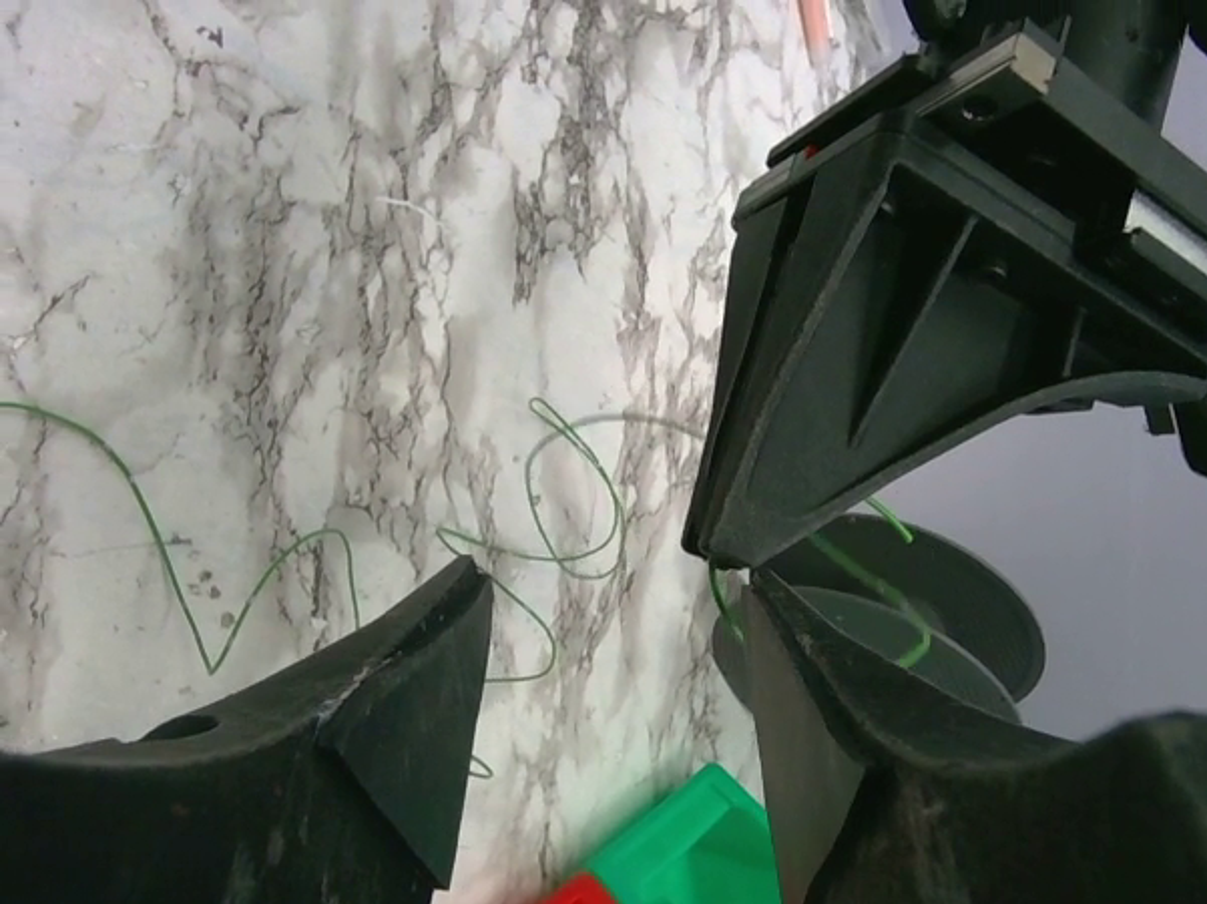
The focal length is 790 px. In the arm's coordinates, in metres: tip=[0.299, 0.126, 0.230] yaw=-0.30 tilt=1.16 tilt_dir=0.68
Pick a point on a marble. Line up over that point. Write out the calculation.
Marble: pixel (314, 236)
Going straight down, the gripper lands at: (164, 549)
Error right in the picture ≈ 0.058 m
Error up in the picture ≈ 0.129 m
Picture right, in the arm's axes = (cos(yaw), sin(yaw)) = (cos(-0.30), sin(-0.30)) = (0.955, -0.296)
Picture up, in the arm's axes = (-sin(yaw), cos(yaw)) = (0.296, 0.955)
Move = error right × picture right + error up × picture up = 0.058 × (0.955, -0.296) + 0.129 × (0.296, 0.955) = (0.094, 0.106) m
Target = tip + move = (0.299, 0.126) + (0.094, 0.106) = (0.393, 0.232) m
Distance to move = √(0.094² + 0.106²) = 0.142 m
Lined up before the move (within 0.02 m)? 0.142 ≥ 0.02, so no
